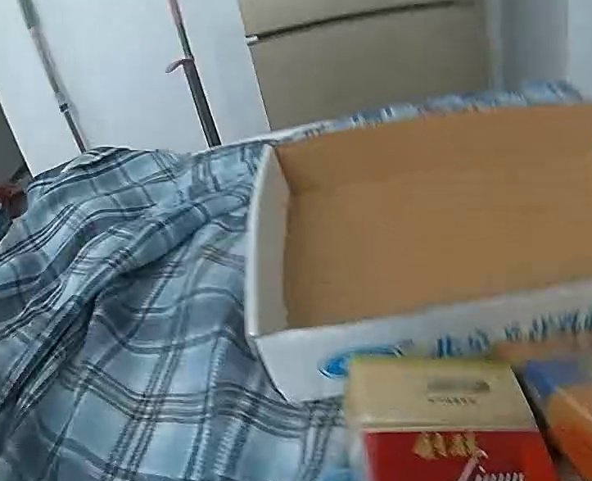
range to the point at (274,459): 0.177 m
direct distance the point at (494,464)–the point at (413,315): 0.065 m
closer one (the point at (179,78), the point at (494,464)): The point at (494,464)
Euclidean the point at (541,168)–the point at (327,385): 0.221 m
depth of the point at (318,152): 0.330 m
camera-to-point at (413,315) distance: 0.171 m
